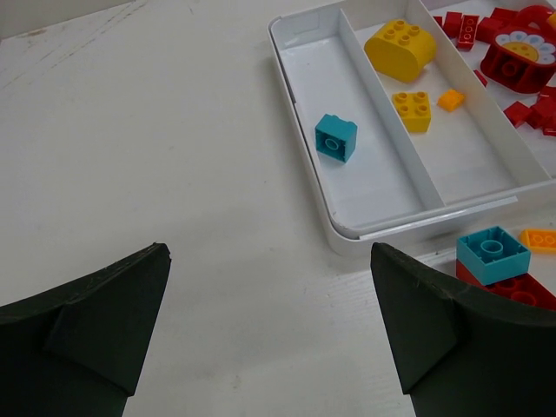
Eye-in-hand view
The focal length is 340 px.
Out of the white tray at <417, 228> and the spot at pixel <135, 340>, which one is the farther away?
The white tray at <417, 228>
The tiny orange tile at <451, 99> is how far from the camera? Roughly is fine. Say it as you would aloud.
Three hundred sixteen millimetres
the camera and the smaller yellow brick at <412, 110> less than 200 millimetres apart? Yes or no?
No
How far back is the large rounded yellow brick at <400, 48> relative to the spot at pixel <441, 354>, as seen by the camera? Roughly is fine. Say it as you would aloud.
Two hundred thirty-three millimetres
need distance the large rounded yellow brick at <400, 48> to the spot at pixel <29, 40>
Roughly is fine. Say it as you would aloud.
Five hundred eight millimetres
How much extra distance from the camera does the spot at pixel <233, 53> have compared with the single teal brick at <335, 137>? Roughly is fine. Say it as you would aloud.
One hundred fifteen millimetres
